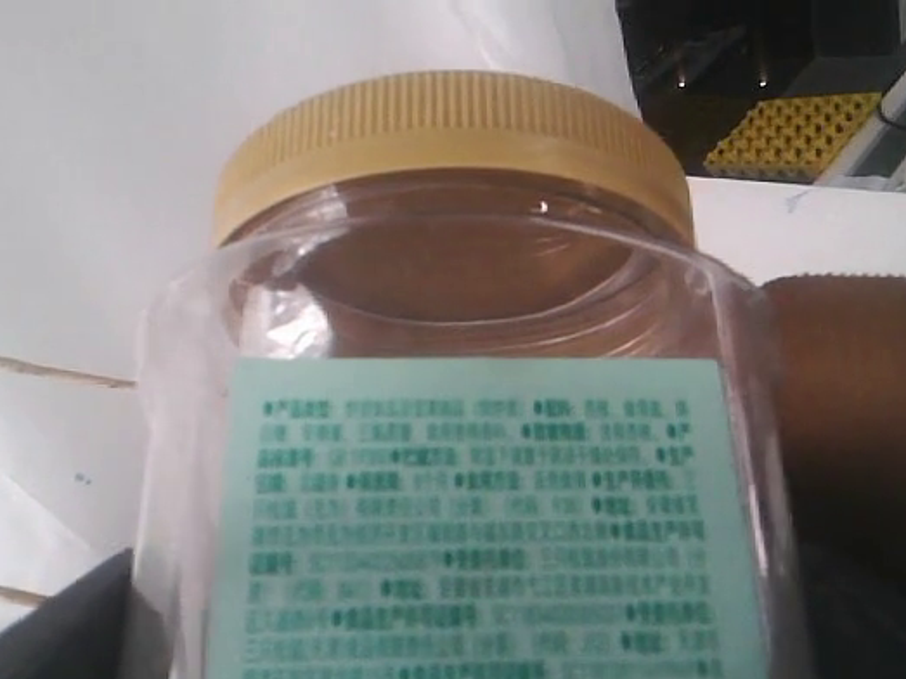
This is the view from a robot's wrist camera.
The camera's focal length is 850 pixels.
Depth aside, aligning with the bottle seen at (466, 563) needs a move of 1 millimetre to the left and 28 millimetres up.
